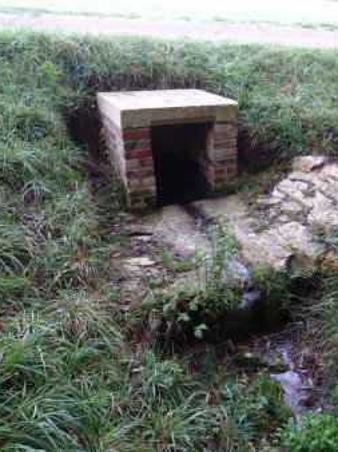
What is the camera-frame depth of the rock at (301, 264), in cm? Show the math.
Opposite edges: (285, 265), (317, 265)
Physical span parallel to the image plane: about 20.8 cm
Apparent span = 317 - 285 = 32 px
Focal length: about 460 px
Depth = focal length * physical span / apparent span = 460 * 20.8 / 32 = 299.0 cm
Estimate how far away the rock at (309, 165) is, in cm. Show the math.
Opposite edges: (292, 161), (326, 161)
Physical span parallel to the image plane: about 30.0 cm
Apparent span = 326 - 292 = 34 px
Depth = focal length * physical span / apparent span = 460 * 30.0 / 34 = 405.9 cm
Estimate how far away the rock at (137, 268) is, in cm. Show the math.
Opposite edges: (122, 267), (156, 264)
Physical span parallel to the image plane: about 23.0 cm
Apparent span = sqrt((156 - 122)^2 + (267 - 264)^2) = 34 px
Depth = focal length * physical span / apparent span = 460 * 23.0 / 34 = 311.2 cm
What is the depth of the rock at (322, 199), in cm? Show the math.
Opposite edges: (318, 190), (318, 209)
Physical span parallel to the image plane: about 15.2 cm
Apparent span = 209 - 190 = 19 px
Depth = focal length * physical span / apparent span = 460 * 15.2 / 19 = 368.0 cm
